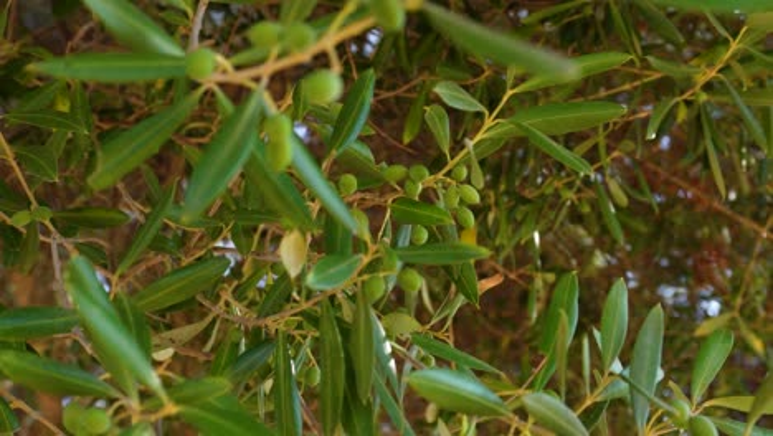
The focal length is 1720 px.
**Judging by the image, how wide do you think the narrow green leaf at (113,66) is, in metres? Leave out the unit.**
0.01

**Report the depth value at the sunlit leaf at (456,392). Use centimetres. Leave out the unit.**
67

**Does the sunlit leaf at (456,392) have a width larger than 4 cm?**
No.

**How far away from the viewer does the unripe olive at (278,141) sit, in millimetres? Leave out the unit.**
574

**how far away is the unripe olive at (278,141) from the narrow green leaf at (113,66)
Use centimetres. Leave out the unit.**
7

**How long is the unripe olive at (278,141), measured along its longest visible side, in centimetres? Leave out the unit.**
2

